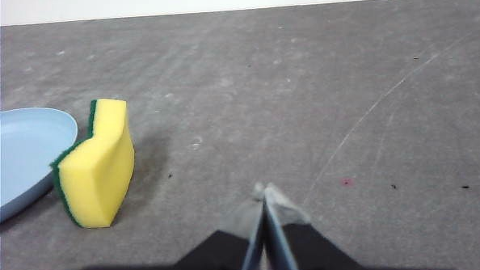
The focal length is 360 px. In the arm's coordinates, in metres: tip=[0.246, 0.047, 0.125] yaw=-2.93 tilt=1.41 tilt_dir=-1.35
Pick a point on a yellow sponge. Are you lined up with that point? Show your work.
Yellow sponge: pixel (98, 166)
Where the gripper would land if lowered straight down: below the picture
Gap right in the picture: about -0.124 m
Gap up in the picture: about 0.112 m
Picture right, in the arm's axes = (cos(yaw), sin(yaw)) = (cos(-2.93), sin(-2.93)) = (-0.978, -0.210)
Picture up, in the arm's axes = (-sin(yaw), cos(yaw)) = (0.210, -0.978)
Move = gap right * picture right + gap up * picture up = -0.124 * (-0.978, -0.210) + 0.112 * (0.210, -0.978) = (0.145, -0.083) m
Target = tip + move = (0.246, 0.047) + (0.145, -0.083) = (0.391, -0.036) m
Distance to move = sqrt(0.145^2 + (-0.083)^2) = 0.167 m
Lined up (within 0.02 m)? 0.167 >= 0.02, so no
